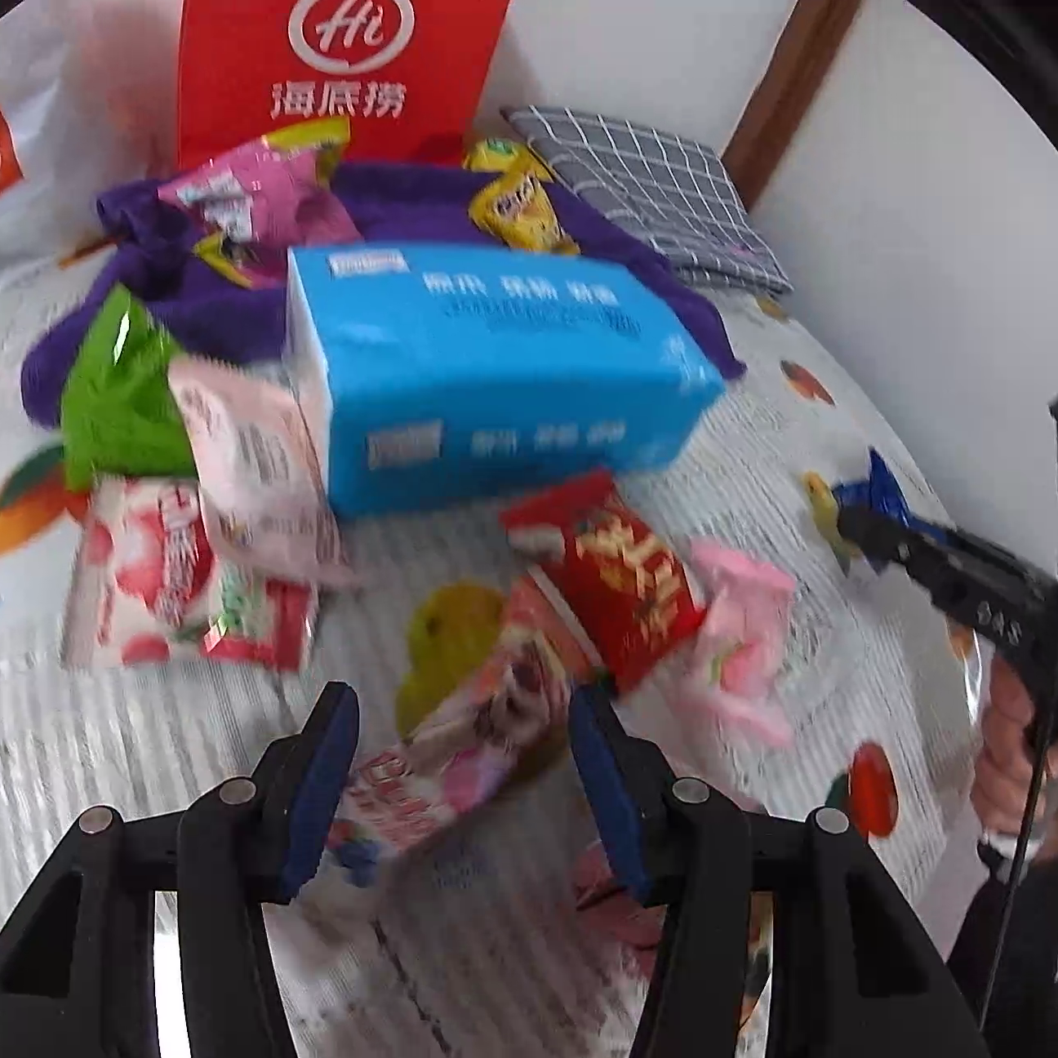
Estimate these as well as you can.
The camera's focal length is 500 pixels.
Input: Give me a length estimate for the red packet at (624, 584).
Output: 0.07m
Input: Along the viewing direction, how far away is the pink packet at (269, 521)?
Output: 0.13m
